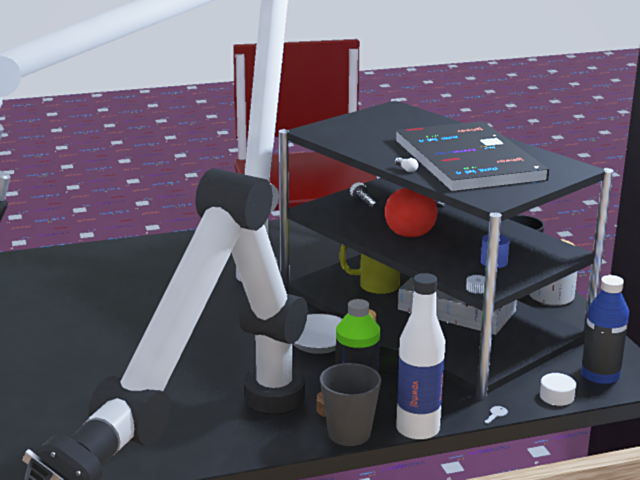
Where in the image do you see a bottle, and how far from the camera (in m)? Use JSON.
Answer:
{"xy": [605, 333], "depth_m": 1.642}

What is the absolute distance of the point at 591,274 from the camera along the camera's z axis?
1740 mm

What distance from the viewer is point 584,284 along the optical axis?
3.994 metres

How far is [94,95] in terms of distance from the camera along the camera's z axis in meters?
5.957

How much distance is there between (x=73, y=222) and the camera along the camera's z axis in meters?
4.456

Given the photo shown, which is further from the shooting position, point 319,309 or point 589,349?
point 319,309

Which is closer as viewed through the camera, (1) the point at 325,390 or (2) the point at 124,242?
(1) the point at 325,390

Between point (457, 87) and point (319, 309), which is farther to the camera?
point (457, 87)

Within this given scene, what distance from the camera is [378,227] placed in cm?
181.6

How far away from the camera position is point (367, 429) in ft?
5.005

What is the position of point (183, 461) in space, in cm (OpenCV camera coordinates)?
(-18.1, 29.3, 149.3)

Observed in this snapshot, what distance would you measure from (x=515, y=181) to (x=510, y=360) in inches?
11.07

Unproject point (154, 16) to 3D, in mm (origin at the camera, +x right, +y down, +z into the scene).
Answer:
(-242, -327, 1650)

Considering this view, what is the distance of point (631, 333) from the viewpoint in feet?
8.130

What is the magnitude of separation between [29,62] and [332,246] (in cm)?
74.7

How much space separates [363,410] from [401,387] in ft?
0.215

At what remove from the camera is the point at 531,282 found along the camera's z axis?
1642mm

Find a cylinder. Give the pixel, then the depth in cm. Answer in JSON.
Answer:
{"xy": [557, 389], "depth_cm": 161.3}

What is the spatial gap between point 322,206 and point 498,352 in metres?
0.389
